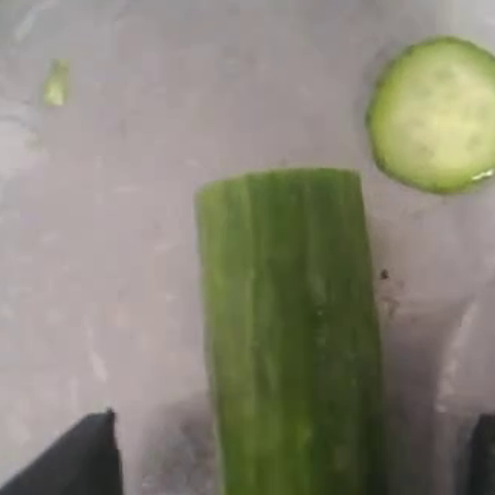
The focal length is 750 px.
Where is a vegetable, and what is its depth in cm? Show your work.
Position in the image: (294, 339)
Edges: (217, 428), (382, 416)
Apparent size = √((382 − 217)² + (428 − 416)²) = 165 px
True size ≈ 2.5 cm
Distance from the camera = focal length × true size ÷ apparent size = 750 × 2.5 ÷ 165 = 11.4 cm
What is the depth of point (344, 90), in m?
0.139
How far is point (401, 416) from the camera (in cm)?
13.0
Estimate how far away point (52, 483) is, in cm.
9.8
